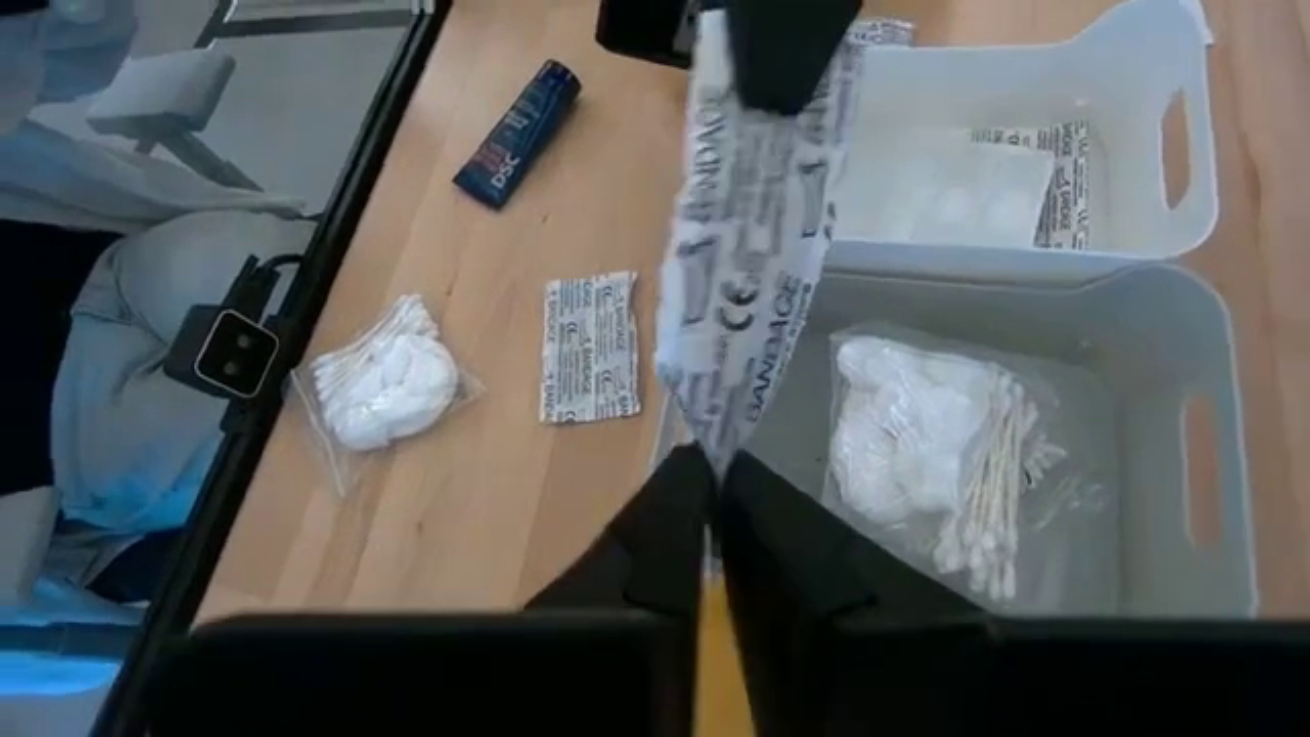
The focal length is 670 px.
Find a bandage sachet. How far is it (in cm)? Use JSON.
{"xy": [741, 246], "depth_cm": 9.9}
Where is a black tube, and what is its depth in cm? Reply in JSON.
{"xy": [518, 134], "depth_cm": 43.3}
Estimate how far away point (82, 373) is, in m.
0.66
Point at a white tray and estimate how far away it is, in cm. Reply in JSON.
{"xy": [1188, 123], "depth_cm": 27.2}
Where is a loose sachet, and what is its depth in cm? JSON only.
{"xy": [590, 349], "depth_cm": 37.7}
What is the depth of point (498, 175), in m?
0.43
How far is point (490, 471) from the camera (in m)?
0.36
